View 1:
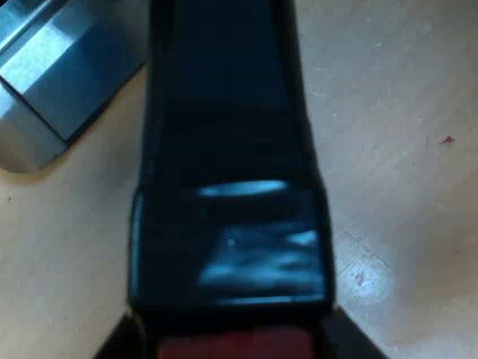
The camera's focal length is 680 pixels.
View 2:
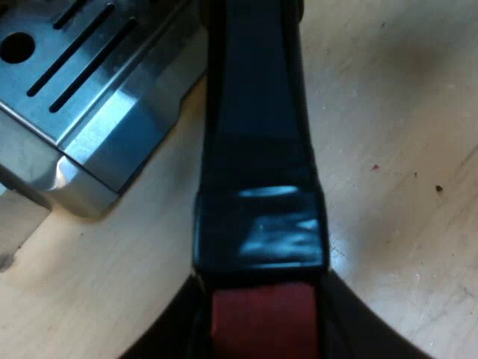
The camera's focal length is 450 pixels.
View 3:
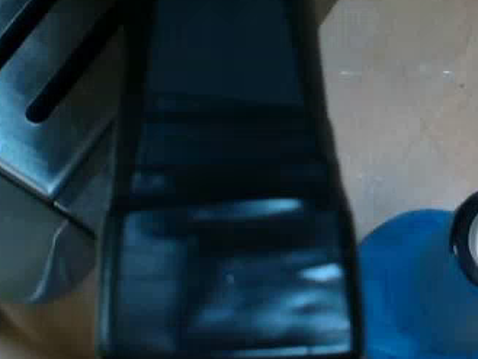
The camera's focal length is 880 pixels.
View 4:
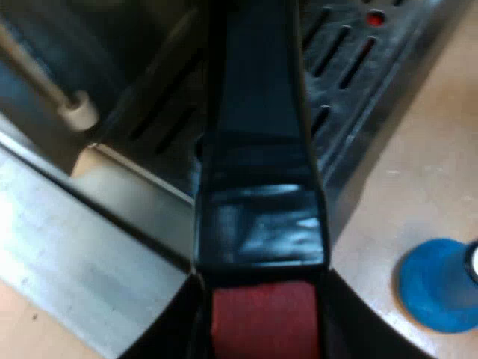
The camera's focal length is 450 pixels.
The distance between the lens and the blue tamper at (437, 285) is 9.0 inches.
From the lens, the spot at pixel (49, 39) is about 7.3 inches away.
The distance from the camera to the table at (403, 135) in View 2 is 11.2 inches.
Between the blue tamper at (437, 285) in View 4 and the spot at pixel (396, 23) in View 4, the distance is 5.5 inches.
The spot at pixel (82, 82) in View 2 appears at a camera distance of 9.2 inches.
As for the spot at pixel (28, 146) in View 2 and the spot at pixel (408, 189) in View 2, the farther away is the spot at pixel (408, 189) in View 2.
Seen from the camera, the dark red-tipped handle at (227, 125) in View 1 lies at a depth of 3.6 inches.
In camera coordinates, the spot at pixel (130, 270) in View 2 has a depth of 10.4 inches.
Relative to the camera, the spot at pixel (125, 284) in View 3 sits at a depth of 3.4 inches.
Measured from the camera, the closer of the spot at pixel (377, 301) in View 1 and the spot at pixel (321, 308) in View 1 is the spot at pixel (321, 308) in View 1.
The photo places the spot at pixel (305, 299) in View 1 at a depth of 3.4 inches.
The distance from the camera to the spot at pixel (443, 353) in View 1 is 10.3 inches.
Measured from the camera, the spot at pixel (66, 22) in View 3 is 7.9 inches away.
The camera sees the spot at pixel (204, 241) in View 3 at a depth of 3.5 inches.
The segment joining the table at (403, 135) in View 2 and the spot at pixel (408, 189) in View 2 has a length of 1.4 inches.
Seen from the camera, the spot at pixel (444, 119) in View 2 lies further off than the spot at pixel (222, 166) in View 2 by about 7.7 inches.
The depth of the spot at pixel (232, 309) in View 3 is 3.4 inches.
